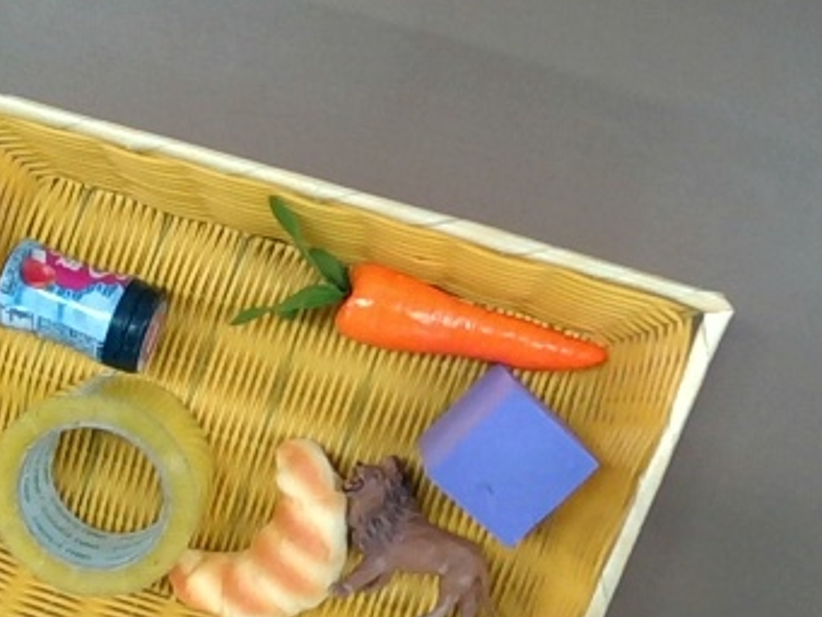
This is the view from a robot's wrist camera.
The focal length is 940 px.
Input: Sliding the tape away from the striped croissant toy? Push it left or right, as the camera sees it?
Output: left
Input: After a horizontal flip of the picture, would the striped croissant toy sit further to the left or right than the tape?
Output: left
